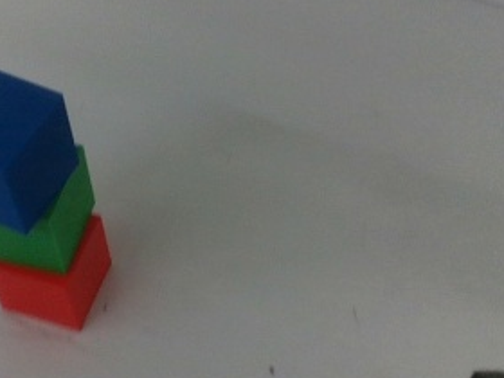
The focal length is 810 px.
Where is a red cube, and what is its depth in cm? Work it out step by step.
Location: (51, 297)
Edge pixels: (2, 307), (110, 262)
Size in pixels = √((110 − 2)² + (307 − 262)²) = 117 px
Real size ≈ 6.7 cm
Depth = focal length × real size ÷ size in pixels = 810 × 6.7 ÷ 117 = 46.4 cm
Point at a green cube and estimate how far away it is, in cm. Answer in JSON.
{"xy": [44, 251], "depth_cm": 41.4}
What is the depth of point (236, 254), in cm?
49.1
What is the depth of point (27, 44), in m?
0.617
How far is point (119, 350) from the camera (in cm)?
45.8
